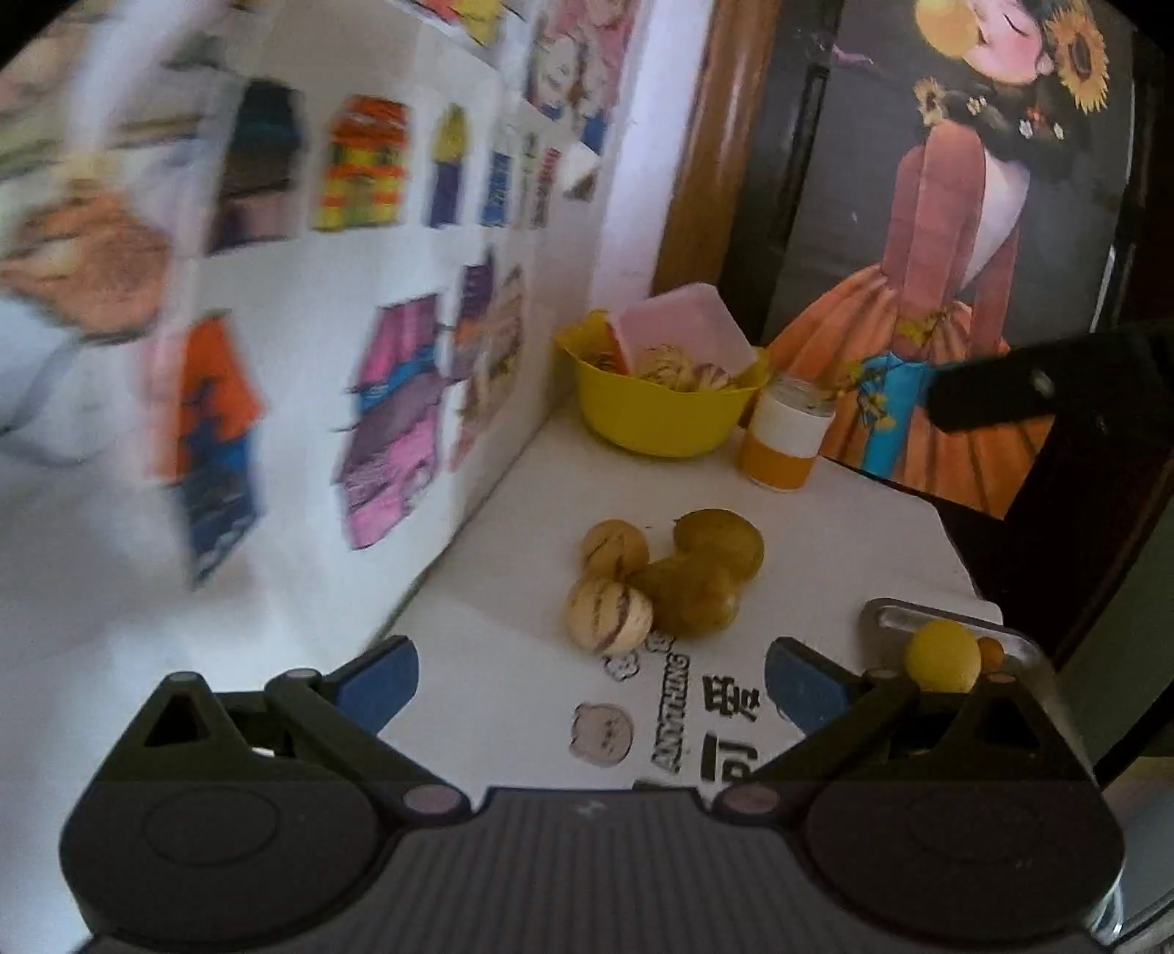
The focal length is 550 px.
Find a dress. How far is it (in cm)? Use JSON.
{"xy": [899, 319], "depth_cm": 72.6}
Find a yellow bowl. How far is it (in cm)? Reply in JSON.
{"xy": [637, 415], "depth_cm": 48.4}
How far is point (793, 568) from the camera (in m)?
0.431
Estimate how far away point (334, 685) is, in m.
0.098
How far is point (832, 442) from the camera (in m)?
0.860
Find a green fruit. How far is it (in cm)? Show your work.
Position in the image: (723, 534)
Edges: (680, 519), (762, 560)
Size in pixels = √((762 − 680)² + (560 − 519)²) = 92 px
Physical size ≈ 6.6 cm
Distance from the camera = focal length × physical size / size in pixels = 550 × 6.6 / 92 = 39.5 cm
